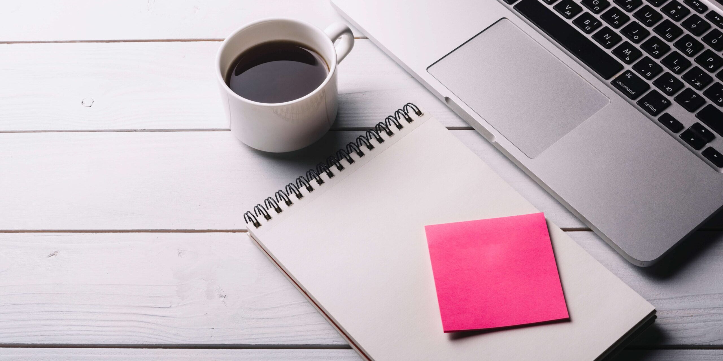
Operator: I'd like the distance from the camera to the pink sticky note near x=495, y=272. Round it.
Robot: 46 cm
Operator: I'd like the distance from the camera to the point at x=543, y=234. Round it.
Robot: 48 cm
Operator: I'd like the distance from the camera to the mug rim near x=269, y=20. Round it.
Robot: 49 cm
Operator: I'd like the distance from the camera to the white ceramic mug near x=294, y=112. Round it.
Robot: 47 cm
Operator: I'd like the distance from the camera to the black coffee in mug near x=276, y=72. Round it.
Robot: 50 cm
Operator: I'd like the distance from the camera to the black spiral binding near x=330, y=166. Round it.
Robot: 50 cm
